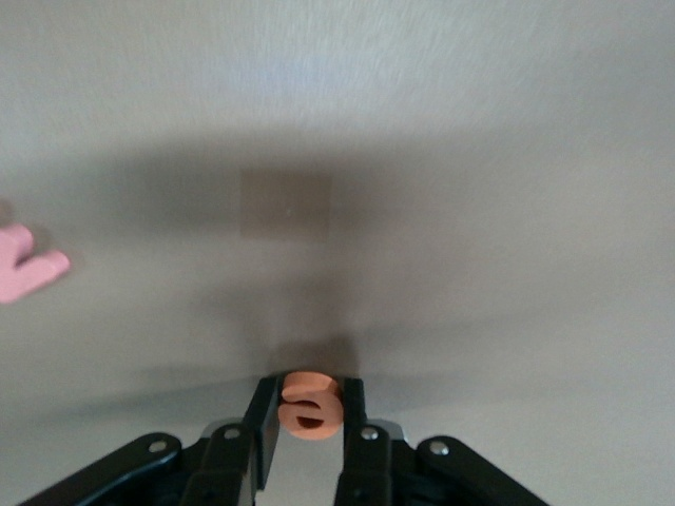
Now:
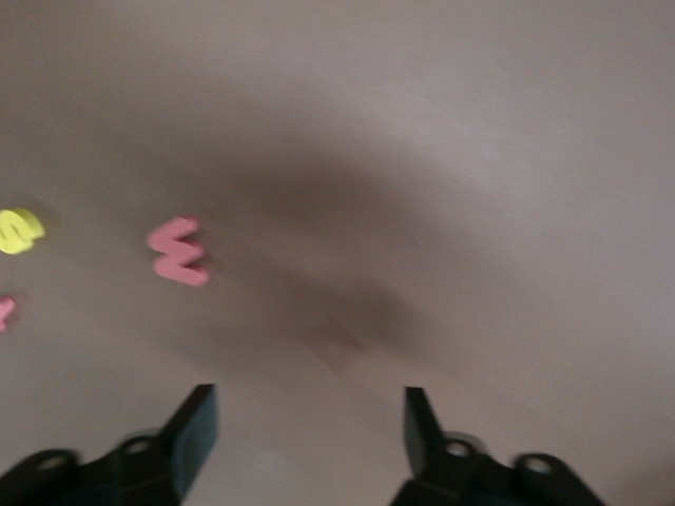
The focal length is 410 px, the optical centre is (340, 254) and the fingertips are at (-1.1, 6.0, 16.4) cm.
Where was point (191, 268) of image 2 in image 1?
[36, 259]
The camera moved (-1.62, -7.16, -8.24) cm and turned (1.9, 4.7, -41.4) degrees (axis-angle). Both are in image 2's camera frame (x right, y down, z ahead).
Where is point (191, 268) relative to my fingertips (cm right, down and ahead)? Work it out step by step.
Match in image 1: (36, 259)
Lens distortion: small
With the camera's turn undone = (36, 259) rotated by (-1.9, -4.7, 41.4) degrees = (60, 47)
Disparity in y = 47 - 268 = -221 px
Pixels from centre = 47 - 254 = -207 px
Depth = (focal length * move down - pixels from centre * move ahead) / disparity = (410 * (-7.16) - (-207) * (-8.24)) / (-221) = (-2935.6 - 1705.68) / (-221) = -4641.28 / (-221) = 21.0 cm
Right of the camera = (x - centre x) * depth / focal length = (191 - 340) * 21.0 / 410 = -7.6 cm
Down from the camera = (y - centre y) * depth / focal length = (268 - 254) * 21.0 / 410 = 0.7 cm
From the fingertips = (right, down, depth) - fingertips = (-7.6, 0.7, 21.0) - (-1.1, 6.0, 16.4) = (-6.5, -5.3, 4.6) cm
Between the fingers? no
